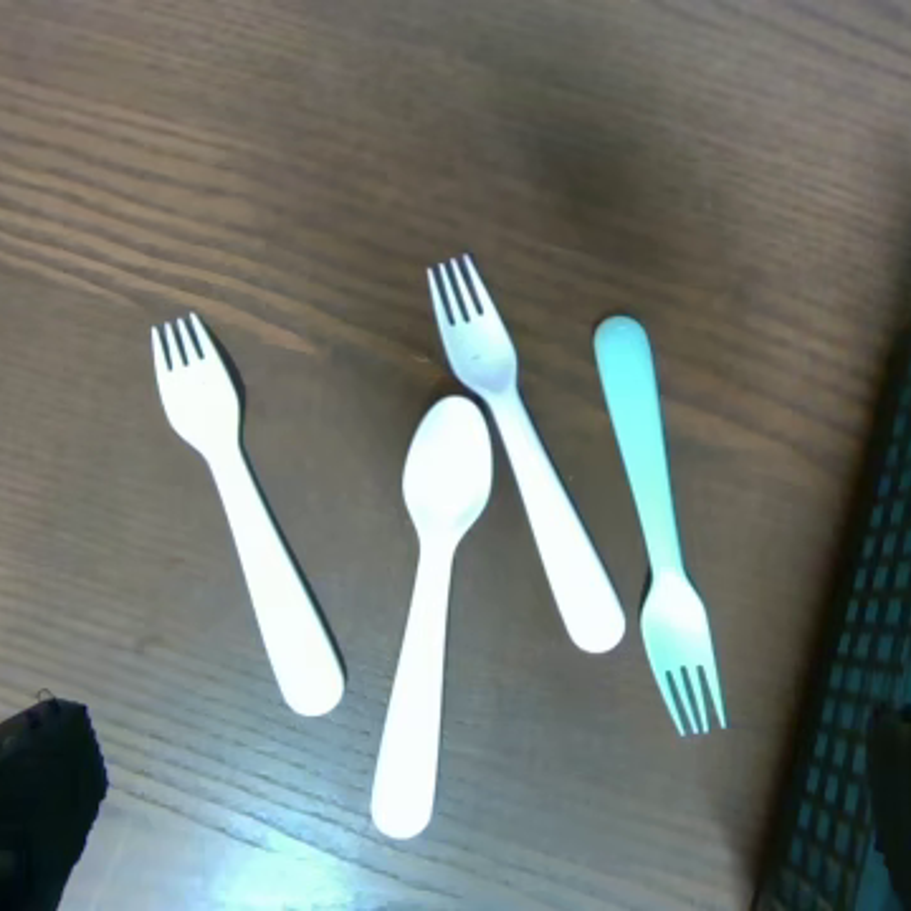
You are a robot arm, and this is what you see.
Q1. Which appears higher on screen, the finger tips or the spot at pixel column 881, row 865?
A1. The finger tips

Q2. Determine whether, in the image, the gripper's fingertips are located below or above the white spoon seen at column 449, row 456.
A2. Below

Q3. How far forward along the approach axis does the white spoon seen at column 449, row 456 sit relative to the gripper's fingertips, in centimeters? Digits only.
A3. 20.9

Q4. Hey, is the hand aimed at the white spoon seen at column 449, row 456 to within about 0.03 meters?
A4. Nope

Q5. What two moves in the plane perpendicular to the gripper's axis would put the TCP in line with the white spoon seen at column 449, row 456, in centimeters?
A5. left: 0.8 / down: 6.5

